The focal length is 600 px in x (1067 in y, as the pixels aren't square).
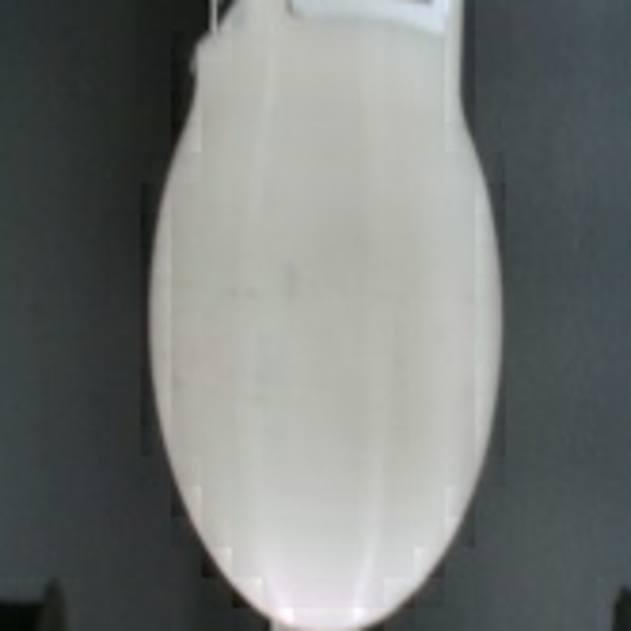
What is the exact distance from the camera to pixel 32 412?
13.5 centimetres

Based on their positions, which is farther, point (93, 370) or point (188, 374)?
point (93, 370)

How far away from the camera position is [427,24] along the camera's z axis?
0.286 feet

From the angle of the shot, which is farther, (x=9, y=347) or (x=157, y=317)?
(x=9, y=347)

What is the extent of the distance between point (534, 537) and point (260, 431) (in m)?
0.096

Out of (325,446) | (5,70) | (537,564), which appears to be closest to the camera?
(325,446)

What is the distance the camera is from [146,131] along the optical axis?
12.9cm

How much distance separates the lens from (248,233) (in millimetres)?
79

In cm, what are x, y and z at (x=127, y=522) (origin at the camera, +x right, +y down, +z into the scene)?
(-4.4, 2.8, 14.0)

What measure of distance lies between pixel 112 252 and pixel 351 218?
73 millimetres

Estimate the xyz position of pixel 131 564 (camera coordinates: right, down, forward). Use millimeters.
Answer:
(-44, 33, 142)

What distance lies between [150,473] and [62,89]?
0.052 metres

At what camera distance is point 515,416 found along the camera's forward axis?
5.78 inches

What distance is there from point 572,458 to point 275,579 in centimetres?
9.2

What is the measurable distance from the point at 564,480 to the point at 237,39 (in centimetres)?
10.7

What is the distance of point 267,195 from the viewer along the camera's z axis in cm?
7.9

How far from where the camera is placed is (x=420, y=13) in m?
0.087

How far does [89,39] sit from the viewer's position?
126mm

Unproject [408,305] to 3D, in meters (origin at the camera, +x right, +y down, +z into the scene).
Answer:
(0.012, -0.001, 0.080)

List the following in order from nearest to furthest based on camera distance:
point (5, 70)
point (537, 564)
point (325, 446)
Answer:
1. point (325, 446)
2. point (5, 70)
3. point (537, 564)

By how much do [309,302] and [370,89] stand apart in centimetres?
1.8

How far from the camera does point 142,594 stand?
0.470ft

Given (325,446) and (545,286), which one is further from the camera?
(545,286)
